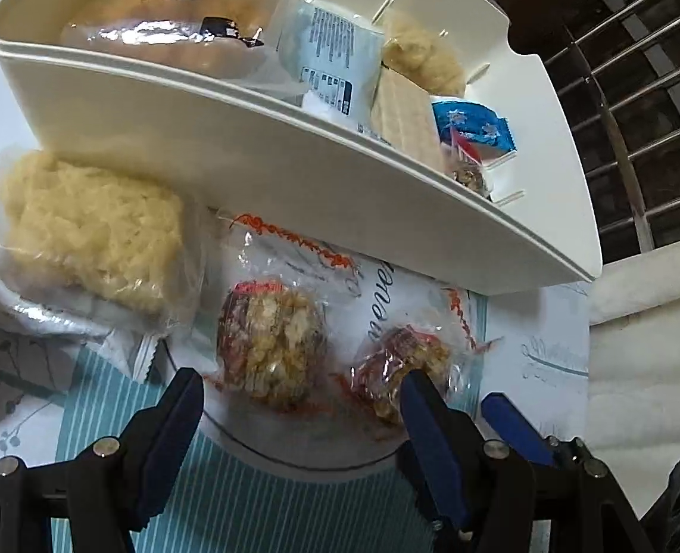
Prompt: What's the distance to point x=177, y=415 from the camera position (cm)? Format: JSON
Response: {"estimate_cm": 8.8}

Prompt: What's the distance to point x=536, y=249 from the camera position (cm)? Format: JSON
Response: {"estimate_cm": 15.0}

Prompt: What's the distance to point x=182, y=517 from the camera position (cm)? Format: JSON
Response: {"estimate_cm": 12.2}

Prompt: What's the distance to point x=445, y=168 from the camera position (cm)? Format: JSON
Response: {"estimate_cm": 23.6}

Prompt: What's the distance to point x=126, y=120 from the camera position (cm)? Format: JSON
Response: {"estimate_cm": 9.6}

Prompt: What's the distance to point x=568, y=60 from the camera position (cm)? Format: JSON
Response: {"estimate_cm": 61.1}

